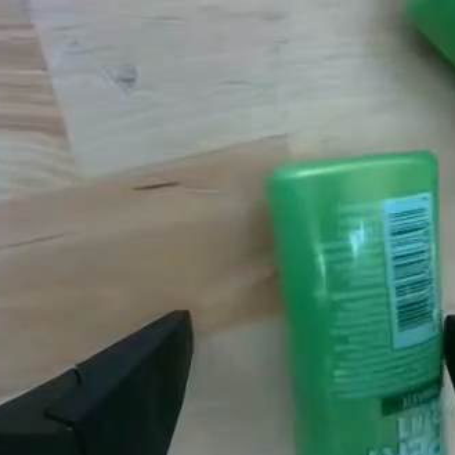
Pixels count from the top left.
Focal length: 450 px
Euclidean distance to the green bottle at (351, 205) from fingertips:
0.036m
